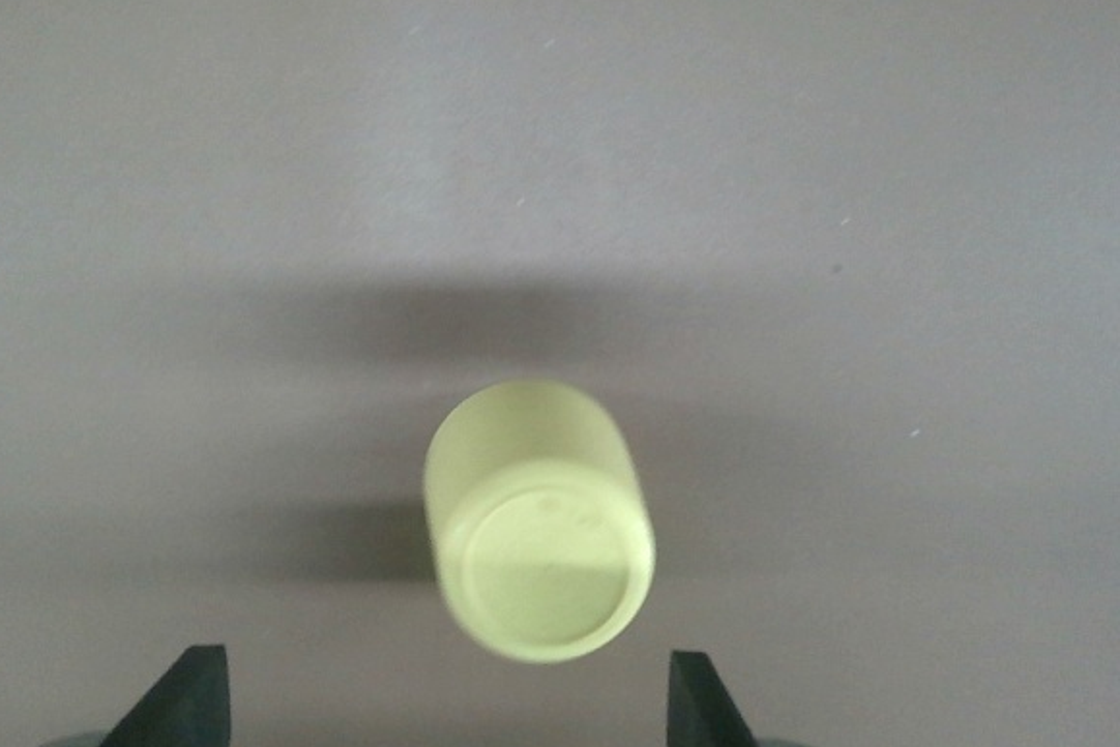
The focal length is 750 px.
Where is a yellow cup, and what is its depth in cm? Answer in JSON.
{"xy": [532, 498], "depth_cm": 18.9}
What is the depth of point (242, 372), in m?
0.27
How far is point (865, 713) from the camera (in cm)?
29.6
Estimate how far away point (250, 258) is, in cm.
25.9
